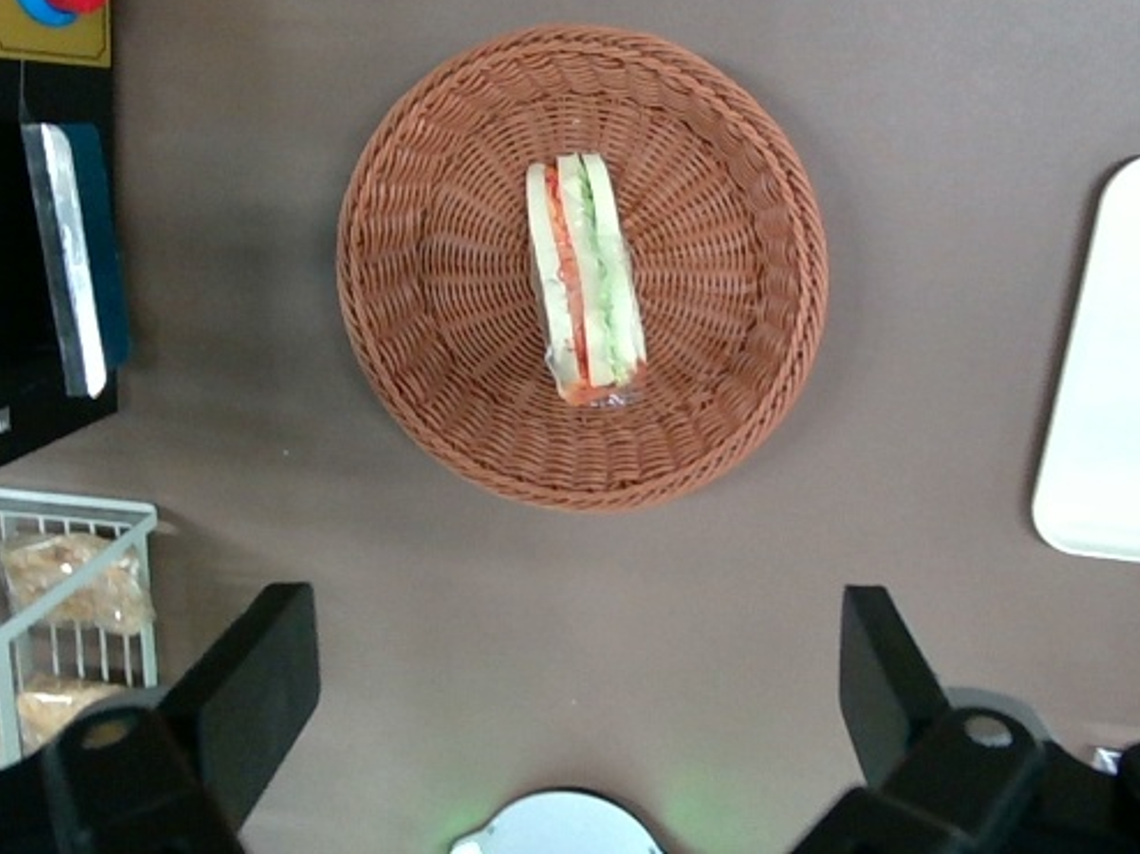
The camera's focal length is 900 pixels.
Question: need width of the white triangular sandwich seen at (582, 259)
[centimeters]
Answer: 5.1 cm

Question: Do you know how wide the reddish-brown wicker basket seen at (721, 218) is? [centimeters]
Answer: 28.8 cm

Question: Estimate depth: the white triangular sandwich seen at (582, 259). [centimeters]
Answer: 49.9 cm

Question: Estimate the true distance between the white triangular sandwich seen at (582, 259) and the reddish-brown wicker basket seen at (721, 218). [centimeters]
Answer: 10.1 cm

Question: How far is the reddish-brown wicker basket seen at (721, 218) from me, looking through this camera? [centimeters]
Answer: 55.2 cm

